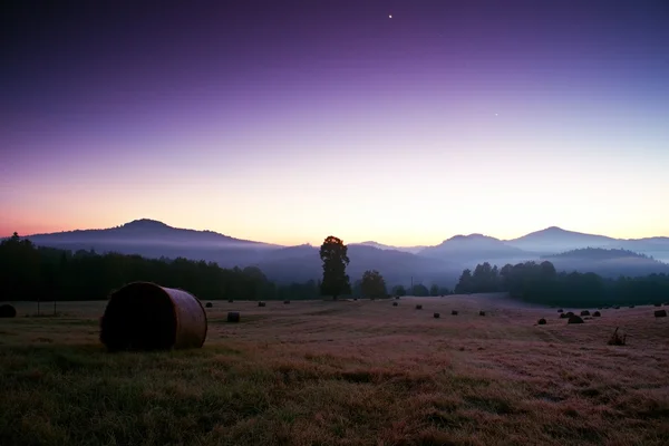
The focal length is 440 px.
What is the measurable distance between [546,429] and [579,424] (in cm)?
66

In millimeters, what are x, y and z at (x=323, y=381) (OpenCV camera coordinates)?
(-227, 3410, 9375)

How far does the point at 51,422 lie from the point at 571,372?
36.6 feet

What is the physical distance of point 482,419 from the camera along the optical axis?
7.20 m

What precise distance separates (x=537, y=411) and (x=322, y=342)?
13.4m

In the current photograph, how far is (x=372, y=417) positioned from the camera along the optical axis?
728cm

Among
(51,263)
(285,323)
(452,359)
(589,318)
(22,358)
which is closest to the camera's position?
(22,358)

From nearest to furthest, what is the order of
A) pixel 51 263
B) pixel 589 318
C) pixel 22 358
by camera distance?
1. pixel 22 358
2. pixel 589 318
3. pixel 51 263

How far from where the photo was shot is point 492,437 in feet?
20.9

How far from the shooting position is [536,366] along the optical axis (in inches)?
496

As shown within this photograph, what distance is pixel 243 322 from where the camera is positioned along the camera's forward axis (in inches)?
1336

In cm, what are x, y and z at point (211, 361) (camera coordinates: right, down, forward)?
(-318, 359, 1129)

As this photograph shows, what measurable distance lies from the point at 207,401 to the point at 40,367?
4.43 m

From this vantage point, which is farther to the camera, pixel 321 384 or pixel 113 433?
pixel 321 384

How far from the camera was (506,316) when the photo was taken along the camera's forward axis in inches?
2023

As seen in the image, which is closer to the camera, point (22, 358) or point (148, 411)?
point (148, 411)

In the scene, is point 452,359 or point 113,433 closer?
point 113,433

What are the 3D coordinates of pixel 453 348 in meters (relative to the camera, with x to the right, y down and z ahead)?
(4.96, 5.24, 18.23)

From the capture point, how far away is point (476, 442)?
6.11m

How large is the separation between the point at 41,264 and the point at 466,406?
84.0 metres

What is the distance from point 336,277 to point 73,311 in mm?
42061

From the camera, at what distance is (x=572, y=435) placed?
679 cm

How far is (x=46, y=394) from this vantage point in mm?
7445
